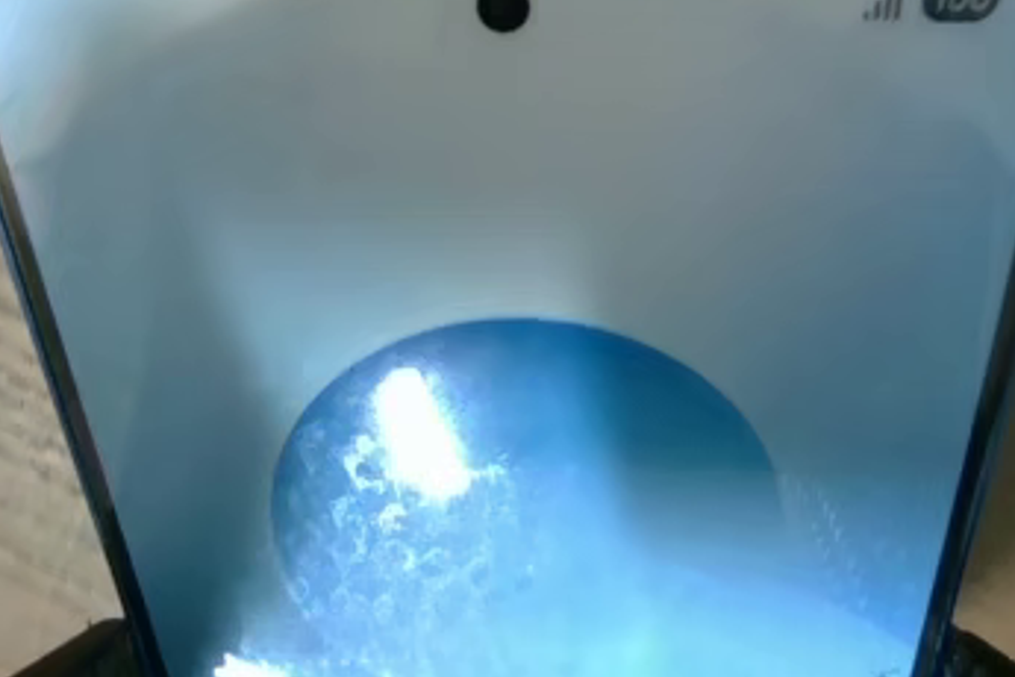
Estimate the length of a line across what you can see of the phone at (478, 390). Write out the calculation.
Actual size ≈ 7.6 cm
Edge pixels: (54, 390), (1007, 390)
Apparent size = 1007 - 54 = 953 px
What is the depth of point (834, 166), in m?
0.066
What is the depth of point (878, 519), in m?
0.079
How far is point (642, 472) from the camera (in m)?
0.077
